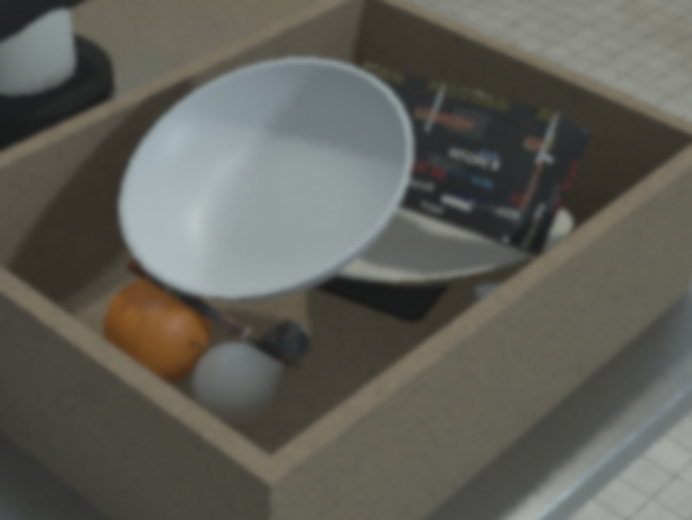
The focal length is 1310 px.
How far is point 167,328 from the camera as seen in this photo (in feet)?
2.419

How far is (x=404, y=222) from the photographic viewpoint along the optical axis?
0.909 metres

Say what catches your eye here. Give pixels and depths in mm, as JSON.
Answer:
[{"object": "pencil", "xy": [214, 315], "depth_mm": 744}, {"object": "bulb", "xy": [245, 375], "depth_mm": 738}]

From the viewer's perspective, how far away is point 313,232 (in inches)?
30.01

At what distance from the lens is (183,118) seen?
802 millimetres

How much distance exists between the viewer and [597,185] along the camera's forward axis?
2.903ft

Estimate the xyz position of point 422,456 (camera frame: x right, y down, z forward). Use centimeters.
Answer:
(4.0, 10.2, 67.9)

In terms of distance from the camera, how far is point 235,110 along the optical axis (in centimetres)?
81.1

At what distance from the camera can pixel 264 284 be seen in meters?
0.742

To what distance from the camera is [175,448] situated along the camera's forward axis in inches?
24.35
